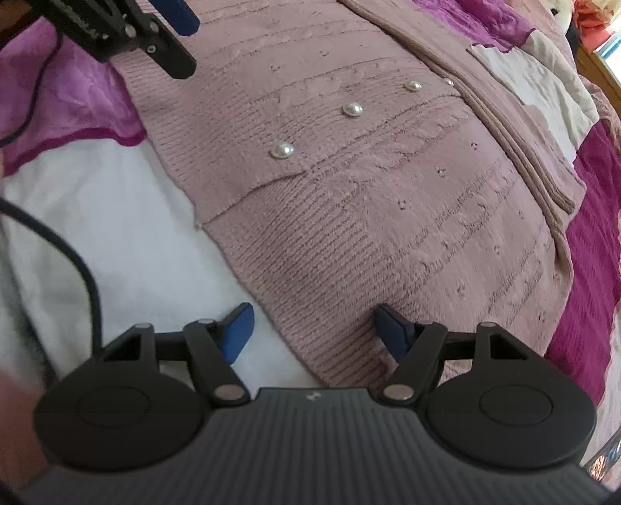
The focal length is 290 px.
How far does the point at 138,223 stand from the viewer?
14.5cm

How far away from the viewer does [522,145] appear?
0.242 m

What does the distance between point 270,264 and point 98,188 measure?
121 millimetres

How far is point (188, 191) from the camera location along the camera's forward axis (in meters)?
0.160

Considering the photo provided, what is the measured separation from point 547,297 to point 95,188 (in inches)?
13.11

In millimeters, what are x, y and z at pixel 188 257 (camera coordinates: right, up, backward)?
(-71, -10, -151)

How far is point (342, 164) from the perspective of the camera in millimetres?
174

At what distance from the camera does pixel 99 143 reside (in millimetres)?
149

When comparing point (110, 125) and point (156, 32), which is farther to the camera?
point (110, 125)

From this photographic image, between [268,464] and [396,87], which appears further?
[396,87]

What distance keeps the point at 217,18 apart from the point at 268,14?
0.164 feet

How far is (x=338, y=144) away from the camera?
0.583 ft

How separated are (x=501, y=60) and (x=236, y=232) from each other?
23.89 inches

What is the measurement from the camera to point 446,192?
0.607ft

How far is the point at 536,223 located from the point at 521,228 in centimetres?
2.9

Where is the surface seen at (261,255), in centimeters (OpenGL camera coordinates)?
(-3.0, -0.9, -15.8)

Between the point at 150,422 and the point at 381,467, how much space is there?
4.4 cm

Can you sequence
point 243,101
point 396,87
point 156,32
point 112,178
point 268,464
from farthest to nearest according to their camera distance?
1. point 396,87
2. point 243,101
3. point 112,178
4. point 156,32
5. point 268,464

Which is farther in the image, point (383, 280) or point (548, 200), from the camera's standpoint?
point (548, 200)

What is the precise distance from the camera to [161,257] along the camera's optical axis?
0.145m

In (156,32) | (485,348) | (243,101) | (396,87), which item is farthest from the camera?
(396,87)

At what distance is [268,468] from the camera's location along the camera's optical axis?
3.6 cm

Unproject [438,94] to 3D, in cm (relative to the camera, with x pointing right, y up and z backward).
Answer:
(11.1, 13.0, -21.8)
